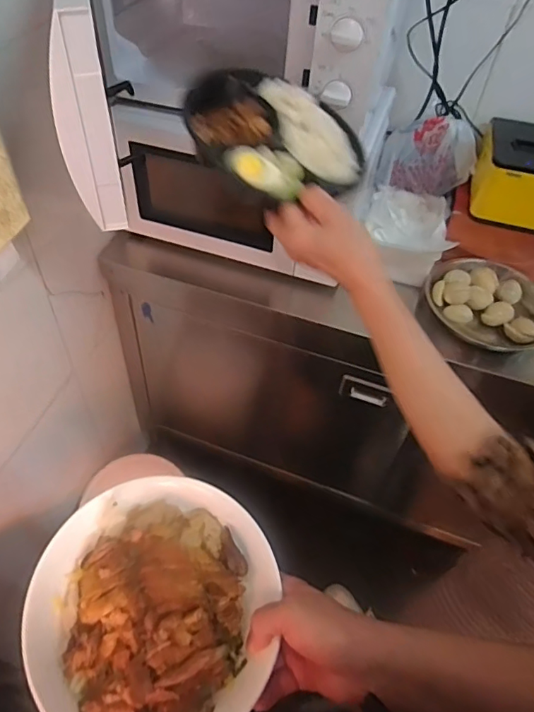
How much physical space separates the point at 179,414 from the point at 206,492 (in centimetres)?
108.9

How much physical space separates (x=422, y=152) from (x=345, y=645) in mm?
831

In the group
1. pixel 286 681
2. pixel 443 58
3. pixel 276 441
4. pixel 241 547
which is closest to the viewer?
pixel 286 681

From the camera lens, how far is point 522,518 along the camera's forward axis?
1.294ft

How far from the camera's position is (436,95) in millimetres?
869

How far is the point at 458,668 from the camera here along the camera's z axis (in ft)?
1.198

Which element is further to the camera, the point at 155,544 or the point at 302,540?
the point at 302,540

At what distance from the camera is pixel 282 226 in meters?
0.478

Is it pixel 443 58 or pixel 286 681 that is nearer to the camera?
pixel 286 681

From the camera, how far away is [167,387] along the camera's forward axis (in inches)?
59.58

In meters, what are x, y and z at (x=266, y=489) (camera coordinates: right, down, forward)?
(-0.007, 0.388, 1.565)

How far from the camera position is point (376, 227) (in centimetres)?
95.9

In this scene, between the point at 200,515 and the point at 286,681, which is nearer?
the point at 286,681

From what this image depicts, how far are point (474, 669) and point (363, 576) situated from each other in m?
1.223

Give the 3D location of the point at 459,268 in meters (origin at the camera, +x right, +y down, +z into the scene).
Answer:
(0.357, -0.167, 0.959)

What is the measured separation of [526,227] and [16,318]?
2.862 feet

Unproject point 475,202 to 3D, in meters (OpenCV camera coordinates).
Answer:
(0.364, -0.273, 0.890)

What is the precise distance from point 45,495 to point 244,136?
0.909 m

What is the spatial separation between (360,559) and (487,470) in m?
1.213

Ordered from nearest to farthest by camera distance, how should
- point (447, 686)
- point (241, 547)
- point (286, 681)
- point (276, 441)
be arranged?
point (447, 686) → point (286, 681) → point (241, 547) → point (276, 441)

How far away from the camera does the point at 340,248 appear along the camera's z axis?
454mm

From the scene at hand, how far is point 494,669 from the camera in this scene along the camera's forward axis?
36.0cm

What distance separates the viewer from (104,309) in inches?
42.47
